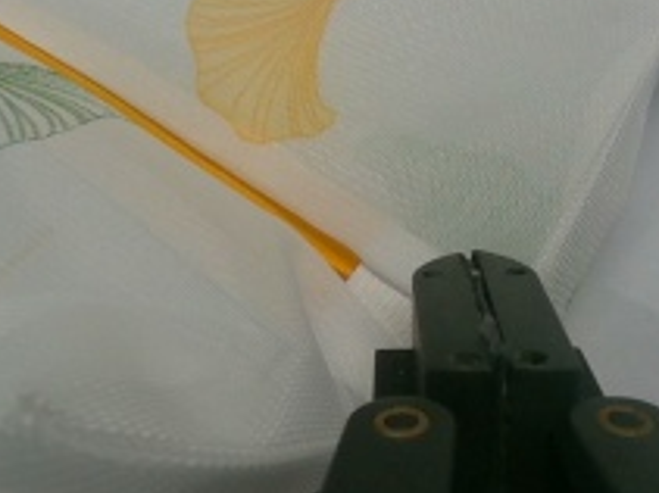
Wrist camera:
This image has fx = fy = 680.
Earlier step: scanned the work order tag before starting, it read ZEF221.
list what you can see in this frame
A black gripper, white fabric with yellow and green leaf-like prints, and a thin orange strip.
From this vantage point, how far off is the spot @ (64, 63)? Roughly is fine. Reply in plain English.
The spot @ (64, 63) has a depth from the camera of 175 millimeters.
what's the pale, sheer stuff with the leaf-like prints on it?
It's a piece of thin white fabric.
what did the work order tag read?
It read ZEF221.
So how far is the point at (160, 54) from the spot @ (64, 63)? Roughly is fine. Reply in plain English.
Going straight from the point at (160, 54) to the spot @ (64, 63) covers 26 millimeters.
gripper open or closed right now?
The gripper looks closed, with its two jaws together.
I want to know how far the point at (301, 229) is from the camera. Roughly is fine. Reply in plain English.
The depth of the point at (301, 229) is 123 millimeters.
